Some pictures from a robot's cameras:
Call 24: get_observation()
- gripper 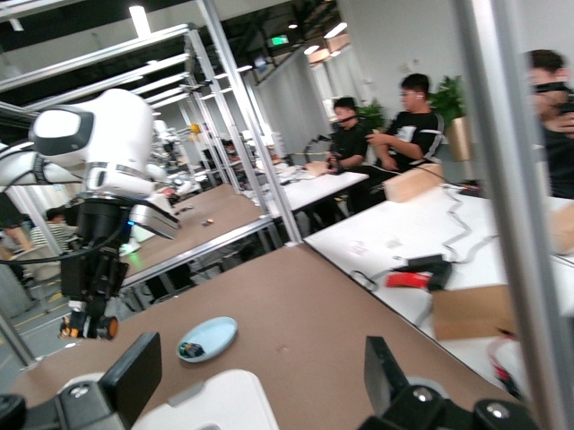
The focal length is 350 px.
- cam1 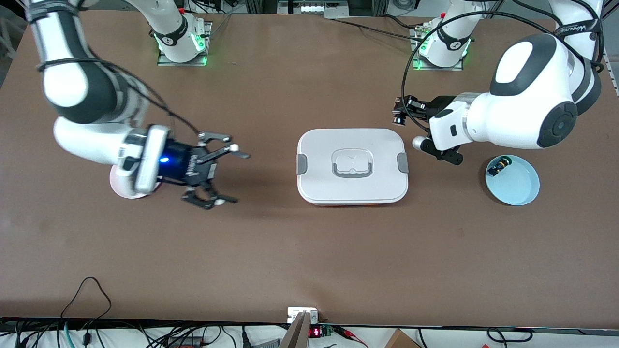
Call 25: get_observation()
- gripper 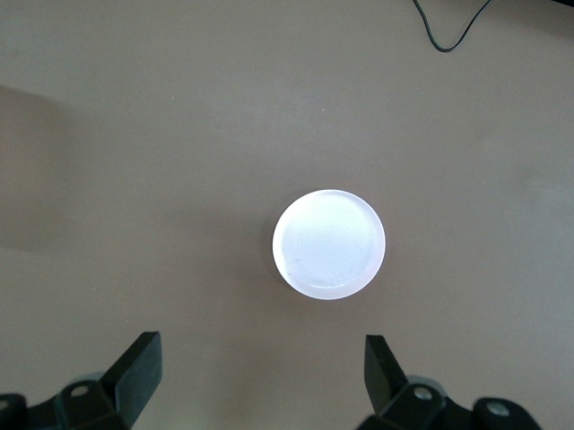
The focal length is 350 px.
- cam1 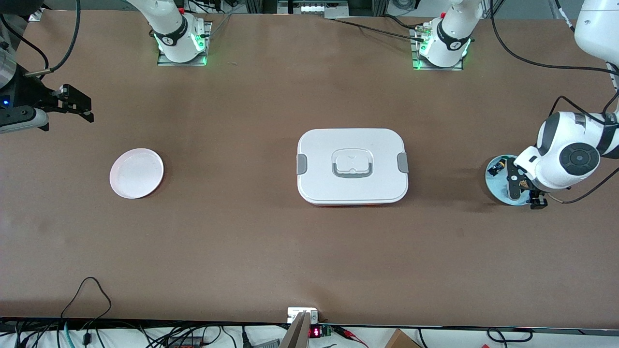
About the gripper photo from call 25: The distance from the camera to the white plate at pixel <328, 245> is 0.582 m.
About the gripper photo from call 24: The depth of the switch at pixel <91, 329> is 0.471 m.
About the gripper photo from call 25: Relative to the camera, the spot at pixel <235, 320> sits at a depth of 0.604 m.
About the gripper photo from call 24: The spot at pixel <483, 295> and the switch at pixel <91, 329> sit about 0.722 m from each other.
